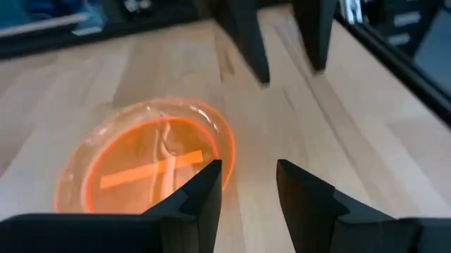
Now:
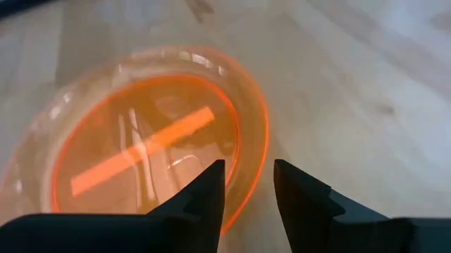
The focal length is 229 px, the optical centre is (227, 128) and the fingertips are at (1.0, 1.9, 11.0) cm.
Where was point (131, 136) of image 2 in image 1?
[146, 158]
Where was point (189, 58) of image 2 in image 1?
[197, 111]
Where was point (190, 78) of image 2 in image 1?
[197, 125]
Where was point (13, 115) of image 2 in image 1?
[78, 124]
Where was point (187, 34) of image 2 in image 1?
[208, 89]
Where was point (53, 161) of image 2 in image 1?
[93, 164]
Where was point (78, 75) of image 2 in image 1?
[126, 103]
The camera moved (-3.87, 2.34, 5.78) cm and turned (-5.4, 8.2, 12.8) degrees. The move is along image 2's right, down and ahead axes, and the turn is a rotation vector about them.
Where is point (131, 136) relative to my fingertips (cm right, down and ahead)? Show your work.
Same point in image 1: (146, 158)
Lens distortion: small
Corrected for the turn = (146, 158) rotated by (5.4, -8.2, -12.8) degrees = (115, 159)
Parallax in y = 159 - 136 = 23 px
Pixels from centre = 159 - 128 = 31 px
Depth = (focal length × move down - pixels from centre × move ahead) / parallax = (229 × 2.34 - 31 × 5.78) / 23 = (535.86 - 179.18) / 23 = 356.68 / 23 = 15.5 cm
Right of the camera = (x - centre x) × depth / focal length = (131 - 227) × 15.5 / 229 = -6.5 cm
Down from the camera = (y - centre y) × depth / focal length = (136 - 128) × 15.5 / 229 = 0.5 cm
From the fingertips = (right, down, depth) - fingertips = (-6.5, 0.5, 15.5) - (1.0, 1.9, 11.0) = (-7.5, -1.4, 4.5) cm
Between the fingers? no
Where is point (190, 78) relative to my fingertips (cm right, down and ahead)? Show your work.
Same point in image 1: (197, 125)
Lens distortion: small
Corrected for the turn = (197, 125) rotated by (5.4, -8.2, -12.8) degrees = (160, 114)
Parallax in y = 114 - 78 = 36 px
Pixels from centre = 114 - 128 = -14 px
Depth = (focal length × move down - pixels from centre × move ahead) / parallax = (229 × 2.34 - (-14) × 5.78) / 36 = (535.86 - (-80.92)) / 36 = 616.78 / 36 = 17.1 cm
Right of the camera = (x - centre x) × depth / focal length = (190 - 227) × 17.1 / 229 = -2.8 cm
Down from the camera = (y - centre y) × depth / focal length = (78 - 128) × 17.1 / 229 = -3.7 cm
From the fingertips = (right, down, depth) - fingertips = (-2.8, -3.7, 17.1) - (1.0, 1.9, 11.0) = (-3.8, -5.6, 6.1) cm
Between the fingers? no
